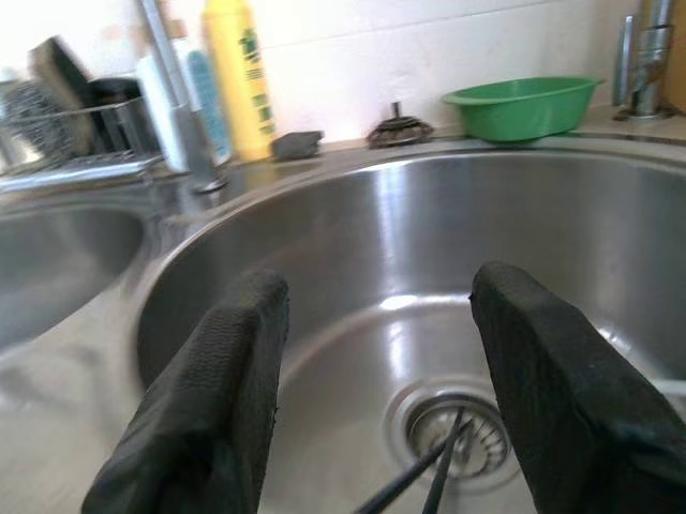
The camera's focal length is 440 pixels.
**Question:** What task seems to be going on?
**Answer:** Reaching into the sink toward the drain.

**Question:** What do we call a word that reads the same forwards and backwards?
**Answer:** A word that reads the same forwards and backwards is called a palindrome.

**Question:** I'd like the distance from the camera to the spot at column 92, row 259. Give it in millimetres. Roughly is fine.
**Answer:** 468 mm

**Question:** Camera-to-drain at column 472, row 458 range? Give it in millimetres. Roughly is fine.
**Answer:** 345 mm

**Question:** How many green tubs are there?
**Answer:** Just one.

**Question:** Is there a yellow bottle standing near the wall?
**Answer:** Yes, a yellow bottle stands near the wall behind the sink.

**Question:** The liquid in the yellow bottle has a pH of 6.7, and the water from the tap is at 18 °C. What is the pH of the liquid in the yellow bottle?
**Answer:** pH 6.7.

**Question:** Estimate the distance from the camera to the spot at column 255, row 114. Give it in millimetres. Roughly is fine.
**Answer:** 476 mm

**Question:** Estimate the camera's range to the spot at column 46, row 297. Give it in millimetres. Roughly is fine.
**Answer:** 485 mm

